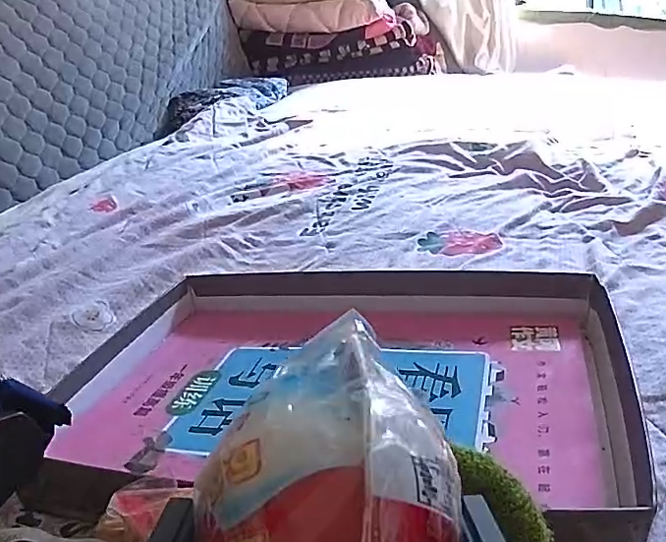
The distance between the camera and the spot at pixel (604, 368) comes out to 30.7 cm.
The spot at pixel (74, 473) appears at a camera distance of 24.7 cm.
The scene depth at the spot at pixel (235, 32) is 193.2 cm.
The camera is separated from the spot at pixel (237, 209) by 66.7 cm.
Out of the spot at pixel (162, 114) and the spot at pixel (85, 114), the one further from the camera is the spot at pixel (162, 114).
Along the camera's viewing axis, the spot at pixel (299, 122) is 106.5 cm out.
